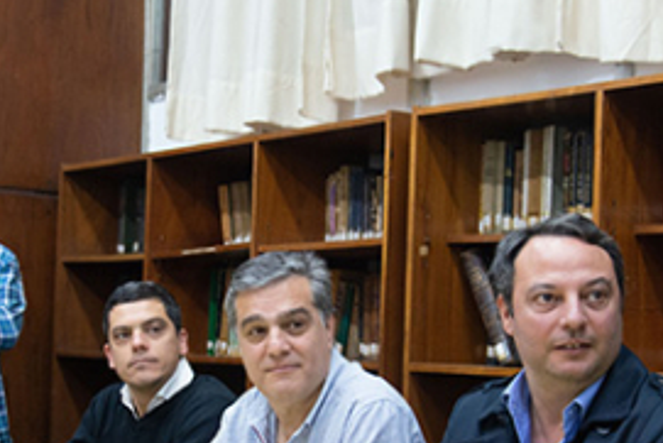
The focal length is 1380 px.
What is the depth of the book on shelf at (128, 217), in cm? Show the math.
Endpoints: (131, 180), (129, 253)
True size ≈ 28.7 cm
Apparent size = √((131 - 129)² + (253 - 180)²) = 73 px
Distance = focal length × true size / apparent size = 1380 × 28.7 / 73 = 542.5 cm
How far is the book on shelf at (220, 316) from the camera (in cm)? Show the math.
Endpoints: (221, 266), (217, 356)
True size ≈ 32.6 cm
Apparent size = √((221 - 217)² + (356 - 266)²) = 90 px
Distance = focal length × true size / apparent size = 1380 × 32.6 / 90 = 499.9 cm
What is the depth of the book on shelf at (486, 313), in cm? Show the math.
Endpoints: (468, 250), (502, 365)
True size ≈ 34.7 cm
Apparent size = √((502 - 468)² + (365 - 250)²) = 120 px
Distance = focal length × true size / apparent size = 1380 × 34.7 / 120 = 399.1 cm
